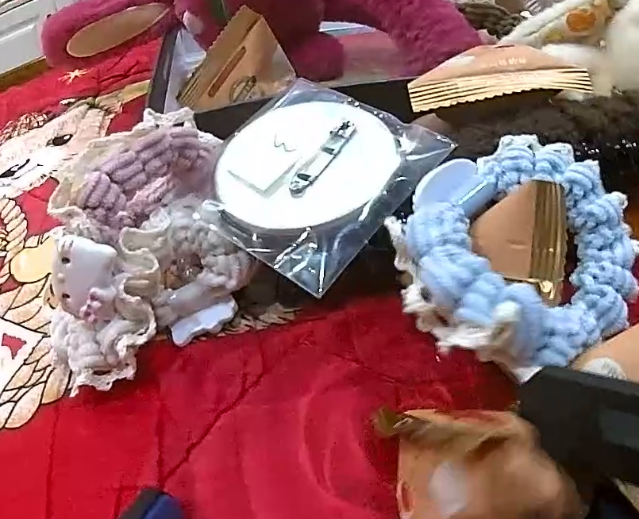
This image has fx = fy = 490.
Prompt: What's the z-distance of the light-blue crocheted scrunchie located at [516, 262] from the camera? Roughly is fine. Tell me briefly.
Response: About 110 millimeters.

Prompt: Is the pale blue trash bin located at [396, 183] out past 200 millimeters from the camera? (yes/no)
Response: I can't find the pale blue trash bin in this picture.

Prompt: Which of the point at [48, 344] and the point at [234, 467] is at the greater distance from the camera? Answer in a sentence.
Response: The point at [48, 344] is deeper.

